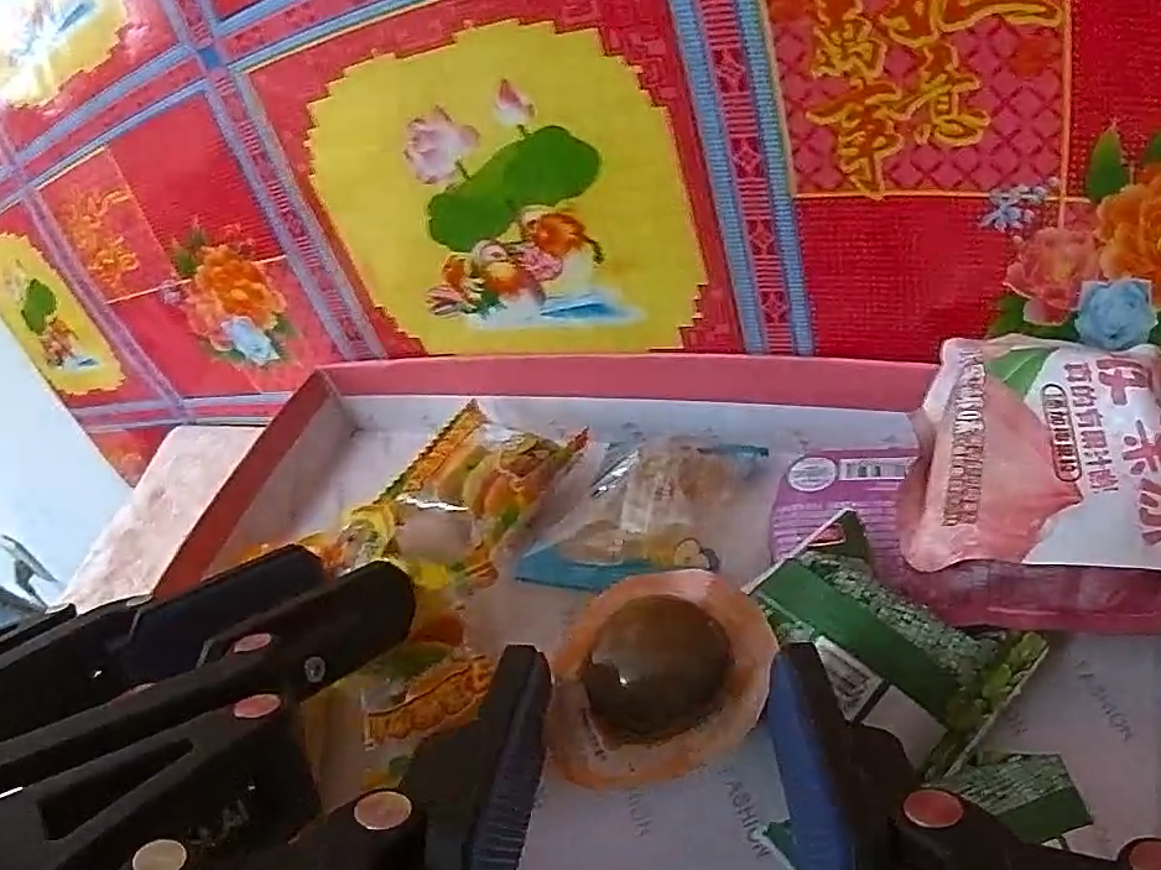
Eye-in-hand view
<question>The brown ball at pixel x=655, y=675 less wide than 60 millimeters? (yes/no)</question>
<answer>Yes.</answer>
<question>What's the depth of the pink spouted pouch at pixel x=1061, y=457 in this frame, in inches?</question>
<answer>6 inches.</answer>
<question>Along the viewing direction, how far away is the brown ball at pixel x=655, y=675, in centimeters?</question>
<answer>12 centimeters.</answer>
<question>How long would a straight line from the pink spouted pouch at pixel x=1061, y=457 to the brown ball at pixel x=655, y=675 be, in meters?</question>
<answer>0.09 meters.</answer>
